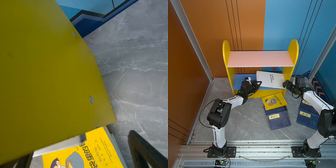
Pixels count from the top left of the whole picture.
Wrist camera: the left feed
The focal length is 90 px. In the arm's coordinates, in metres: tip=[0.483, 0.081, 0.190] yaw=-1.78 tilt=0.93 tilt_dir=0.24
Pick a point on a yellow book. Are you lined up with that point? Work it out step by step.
Yellow book: at (88, 152)
Going straight down, the gripper lands at: (115, 124)
Error right in the picture ≈ -0.058 m
Error up in the picture ≈ -0.055 m
Picture right, in the arm's axes = (cos(yaw), sin(yaw)) = (cos(-1.78), sin(-1.78)) = (-0.208, -0.978)
Picture up, in the arm's axes = (-sin(yaw), cos(yaw)) = (0.978, -0.208)
Move = error right × picture right + error up × picture up = -0.058 × (-0.208, -0.978) + (-0.055) × (0.978, -0.208) = (-0.042, 0.068) m
Target = tip + move = (0.483, 0.081) + (-0.042, 0.068) = (0.441, 0.149) m
Length of the move = √((-0.042)² + 0.068²) = 0.080 m
Lined up (within 0.02 m)? 0.080 ≥ 0.02, so no
